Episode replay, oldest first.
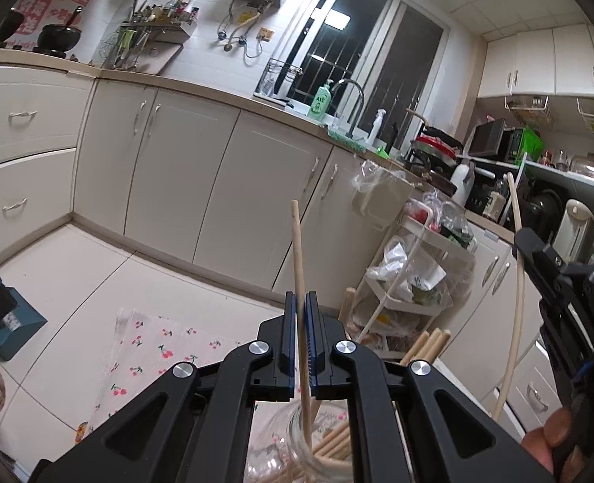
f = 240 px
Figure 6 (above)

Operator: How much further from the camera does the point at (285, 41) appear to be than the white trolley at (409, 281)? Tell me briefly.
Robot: 13.4 in behind.
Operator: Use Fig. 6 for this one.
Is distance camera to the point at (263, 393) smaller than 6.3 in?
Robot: yes
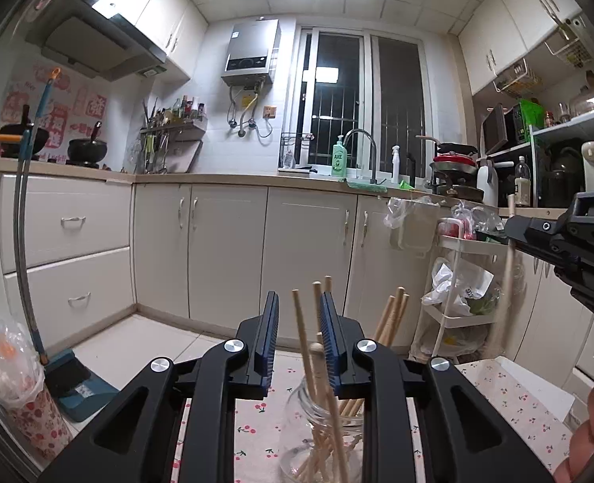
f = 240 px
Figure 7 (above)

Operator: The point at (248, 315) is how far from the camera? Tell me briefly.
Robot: It's roughly 42.8 in from the lens.
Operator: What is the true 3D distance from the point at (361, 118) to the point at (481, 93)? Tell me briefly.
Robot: Close to 38.1 in.
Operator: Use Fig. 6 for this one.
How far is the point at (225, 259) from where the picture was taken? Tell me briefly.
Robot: Estimated at 40.0 in.
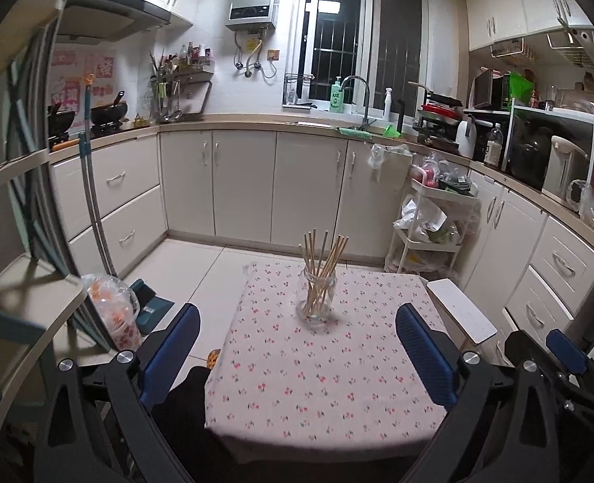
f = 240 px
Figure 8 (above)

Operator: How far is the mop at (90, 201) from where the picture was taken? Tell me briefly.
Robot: Depth: 23.5 in.
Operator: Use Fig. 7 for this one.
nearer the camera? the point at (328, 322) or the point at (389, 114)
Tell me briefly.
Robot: The point at (328, 322) is nearer.
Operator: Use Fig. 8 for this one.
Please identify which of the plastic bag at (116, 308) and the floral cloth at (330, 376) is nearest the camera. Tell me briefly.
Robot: It looks like the floral cloth is nearer.
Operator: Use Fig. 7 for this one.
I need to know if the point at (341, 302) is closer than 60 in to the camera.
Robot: yes
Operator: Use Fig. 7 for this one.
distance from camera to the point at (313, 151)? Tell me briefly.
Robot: Approximately 63.7 in.
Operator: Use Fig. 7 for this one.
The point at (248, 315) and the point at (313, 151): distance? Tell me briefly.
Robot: Roughly 45.4 in in a straight line.
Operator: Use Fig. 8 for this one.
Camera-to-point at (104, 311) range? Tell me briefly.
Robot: It's roughly 22.8 in from the lens.
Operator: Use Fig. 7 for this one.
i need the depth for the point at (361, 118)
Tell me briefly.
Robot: About 61.0 in from the camera.
